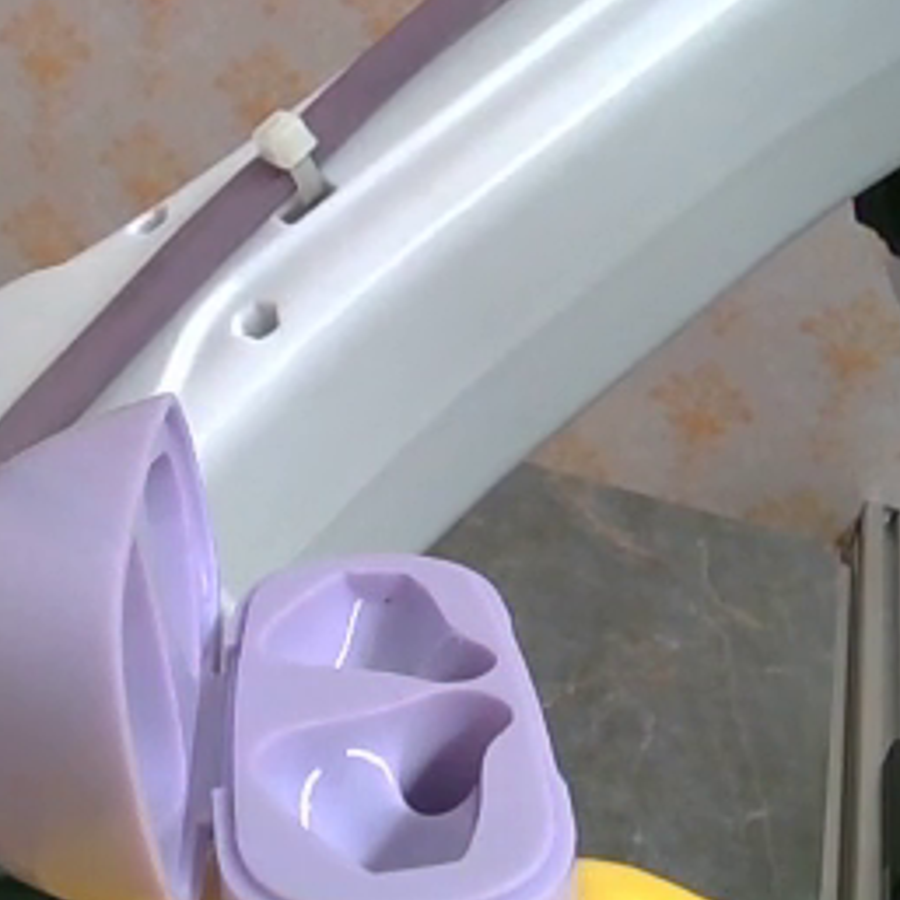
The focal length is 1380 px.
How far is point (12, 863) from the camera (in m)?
0.07
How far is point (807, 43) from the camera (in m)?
0.19
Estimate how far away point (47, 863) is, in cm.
7.1
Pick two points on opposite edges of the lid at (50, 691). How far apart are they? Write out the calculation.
True span: about 2.6 cm
Opposite edges: (41, 887), (64, 432)
Span in the image = sqrt((64 - 41)^2 + (887 - 432)^2) = 456 px
